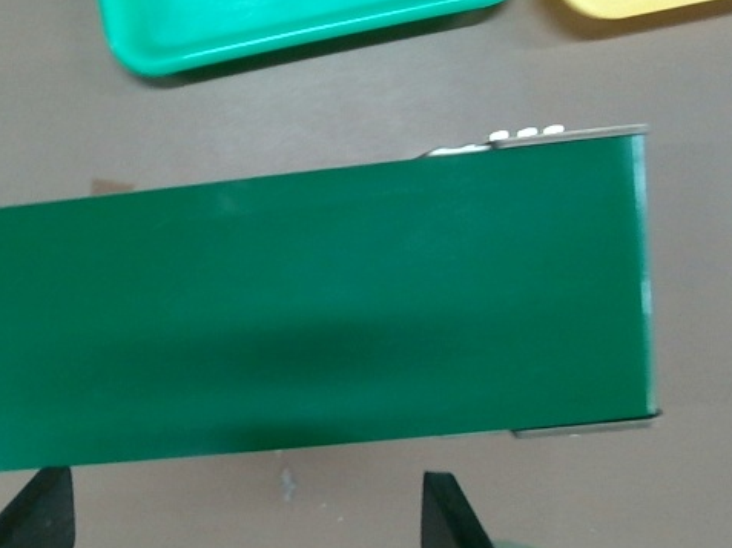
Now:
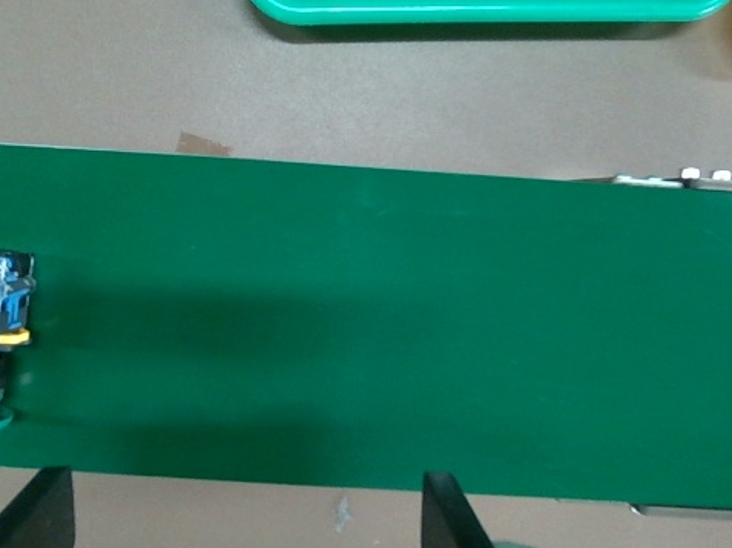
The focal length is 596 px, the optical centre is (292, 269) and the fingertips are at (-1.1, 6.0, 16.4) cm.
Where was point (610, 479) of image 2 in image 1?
[487, 412]
